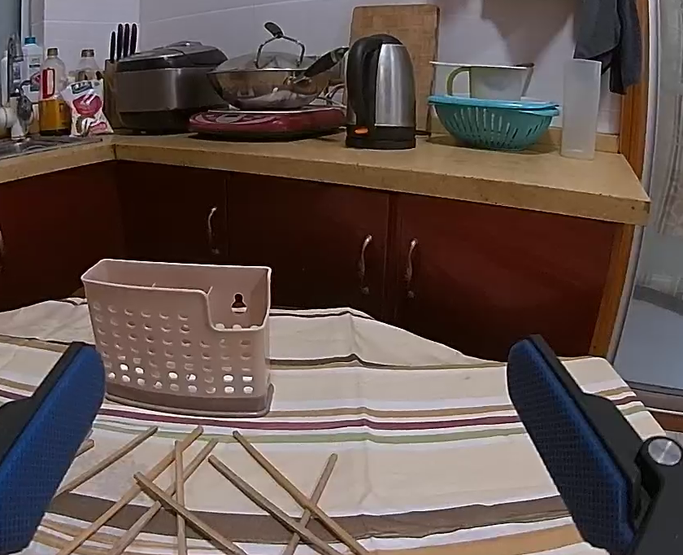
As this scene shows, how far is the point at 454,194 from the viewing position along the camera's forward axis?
74.9cm

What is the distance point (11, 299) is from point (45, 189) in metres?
0.256

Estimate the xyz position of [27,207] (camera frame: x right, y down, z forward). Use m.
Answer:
(-0.673, -0.131, 0.913)

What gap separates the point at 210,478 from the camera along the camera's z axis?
0.412 m

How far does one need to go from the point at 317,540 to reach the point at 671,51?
5.005ft

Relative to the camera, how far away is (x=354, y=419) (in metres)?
0.499

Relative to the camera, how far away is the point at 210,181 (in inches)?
38.83

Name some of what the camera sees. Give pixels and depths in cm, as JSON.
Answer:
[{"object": "striped tablecloth", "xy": [449, 432], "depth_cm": 48.4}, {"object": "pink perforated utensil holder", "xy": [184, 338], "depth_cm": 45.8}, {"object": "kettle", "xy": [380, 94], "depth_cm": 92.2}]

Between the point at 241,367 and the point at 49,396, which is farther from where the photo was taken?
the point at 241,367

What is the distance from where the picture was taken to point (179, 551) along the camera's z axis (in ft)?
1.081

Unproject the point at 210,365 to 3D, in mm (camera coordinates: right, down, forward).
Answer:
(-127, 89, 475)

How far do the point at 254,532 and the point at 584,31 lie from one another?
3.741 feet

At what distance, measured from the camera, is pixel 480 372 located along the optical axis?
0.583 m

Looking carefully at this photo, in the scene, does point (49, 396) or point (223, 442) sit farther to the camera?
point (223, 442)

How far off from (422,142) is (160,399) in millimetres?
813

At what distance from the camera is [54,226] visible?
98.8 centimetres

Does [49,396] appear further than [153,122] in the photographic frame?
No

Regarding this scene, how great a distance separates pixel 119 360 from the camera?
477 millimetres
